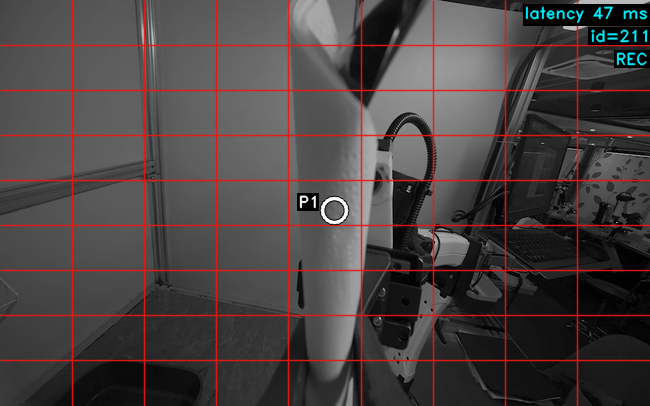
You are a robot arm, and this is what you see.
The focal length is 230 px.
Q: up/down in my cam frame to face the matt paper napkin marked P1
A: up
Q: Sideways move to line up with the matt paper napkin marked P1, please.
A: right: 0.2 cm
